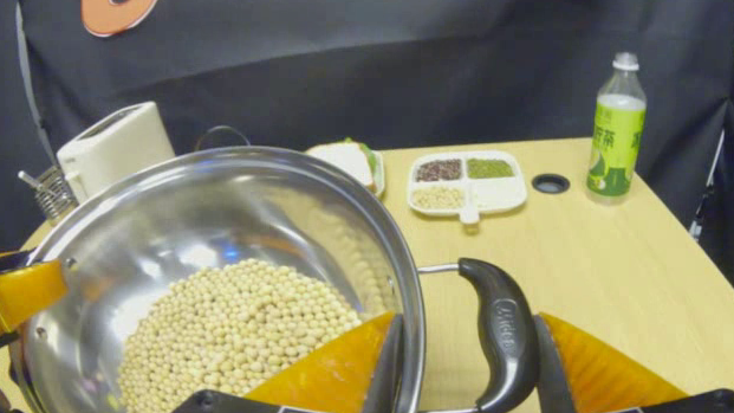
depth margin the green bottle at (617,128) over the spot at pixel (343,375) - 25.3cm.
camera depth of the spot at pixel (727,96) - 53.2cm.
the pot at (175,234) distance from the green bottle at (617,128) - 46.6cm.
